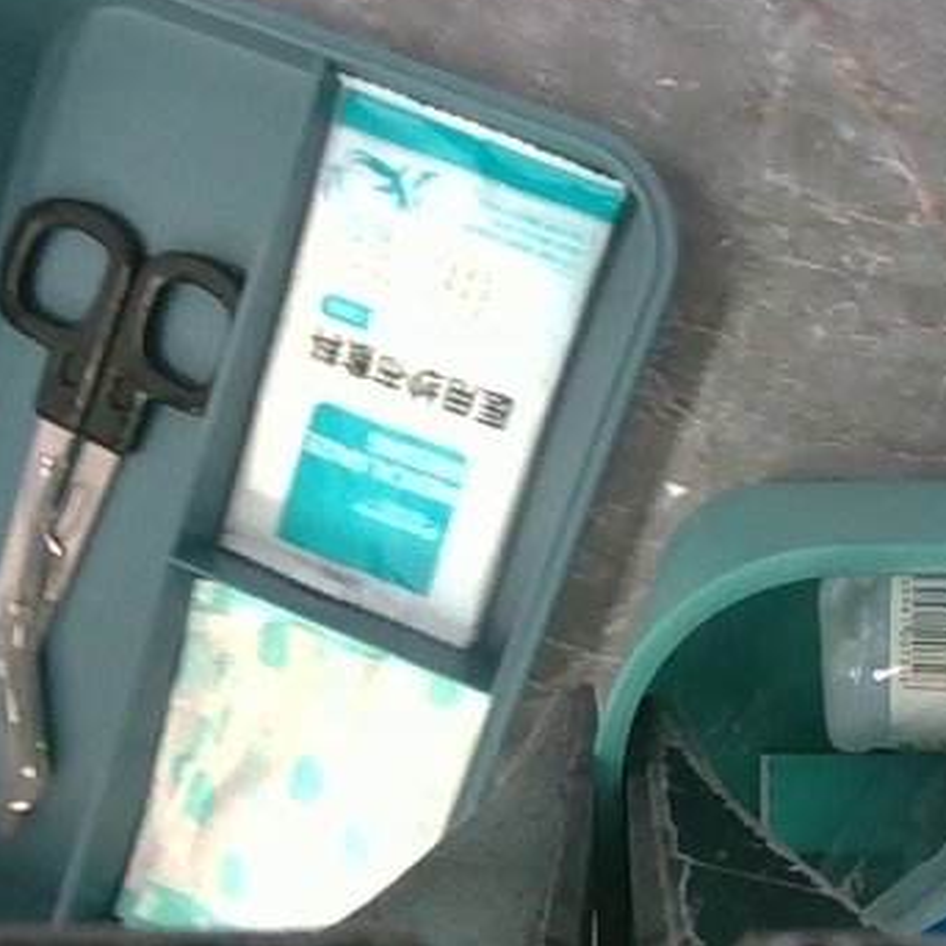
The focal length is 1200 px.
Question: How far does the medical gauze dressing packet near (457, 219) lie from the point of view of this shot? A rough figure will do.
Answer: 0.24 m.

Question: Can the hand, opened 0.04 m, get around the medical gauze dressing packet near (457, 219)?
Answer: No.

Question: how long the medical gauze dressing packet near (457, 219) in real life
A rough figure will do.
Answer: 0.10 m.

